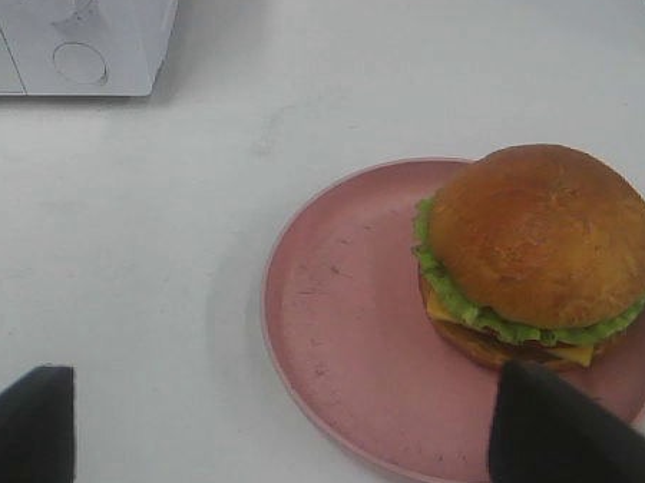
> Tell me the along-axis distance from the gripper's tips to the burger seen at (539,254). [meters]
0.194m
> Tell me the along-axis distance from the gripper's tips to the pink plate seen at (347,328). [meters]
0.253m
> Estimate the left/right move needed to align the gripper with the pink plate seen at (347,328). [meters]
0.041m right
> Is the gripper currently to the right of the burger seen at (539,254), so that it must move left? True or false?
false
